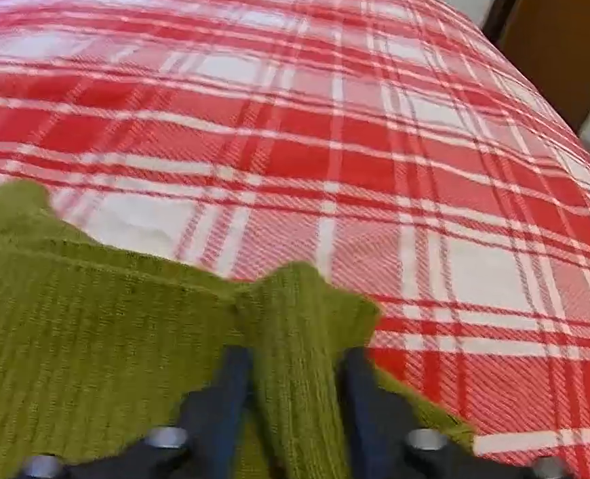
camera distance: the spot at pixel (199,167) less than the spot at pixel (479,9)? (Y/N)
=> Y
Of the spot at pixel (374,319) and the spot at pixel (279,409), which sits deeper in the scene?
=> the spot at pixel (374,319)
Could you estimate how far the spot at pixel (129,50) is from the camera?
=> 10.9 inches
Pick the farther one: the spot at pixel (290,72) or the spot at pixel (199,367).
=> the spot at pixel (290,72)
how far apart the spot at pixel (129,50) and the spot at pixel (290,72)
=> 5.0 inches
